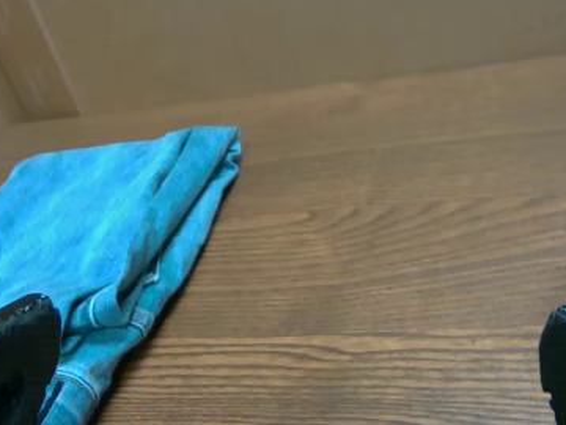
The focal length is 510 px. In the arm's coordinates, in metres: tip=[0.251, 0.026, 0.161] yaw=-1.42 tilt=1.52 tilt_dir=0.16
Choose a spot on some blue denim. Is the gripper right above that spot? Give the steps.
Blue denim: at (85, 235)
Spot straight below the gripper: below the picture
Error right in the picture: about -0.189 m
Error up in the picture: about 0.231 m
Picture right, in the arm's axes = (cos(yaw), sin(yaw)) = (cos(-1.42), sin(-1.42)) = (0.150, -0.989)
Picture up, in the arm's axes = (-sin(yaw), cos(yaw)) = (0.989, 0.150)
Move = error right * picture right + error up * picture up = -0.189 * (0.150, -0.989) + 0.231 * (0.989, 0.150) = (0.200, 0.222) m
New position = tip + move = (0.251, 0.026) + (0.200, 0.222) = (0.451, 0.248) m
Distance to move = sqrt(0.200^2 + 0.222^2) = 0.299 m
Lined up (within 0.02 m)? 0.299 >= 0.02, so no
